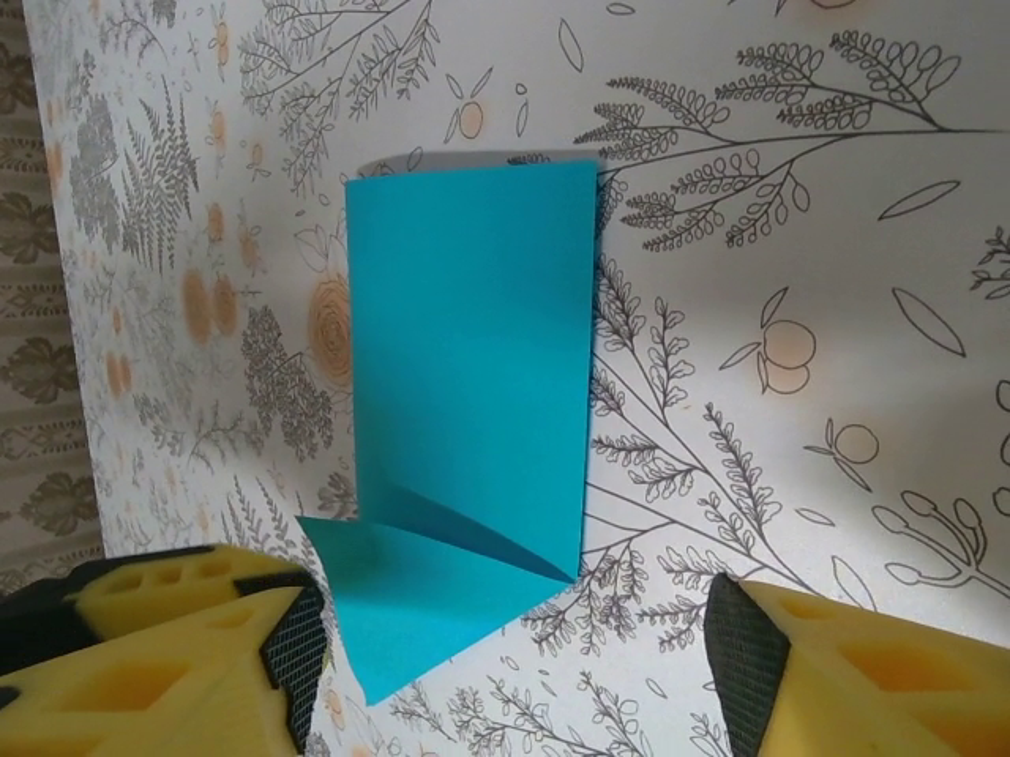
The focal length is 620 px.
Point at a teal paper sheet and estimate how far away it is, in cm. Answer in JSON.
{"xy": [471, 261], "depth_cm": 16.2}
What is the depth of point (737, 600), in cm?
8.3
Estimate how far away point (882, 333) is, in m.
0.099
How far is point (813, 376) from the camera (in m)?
0.108
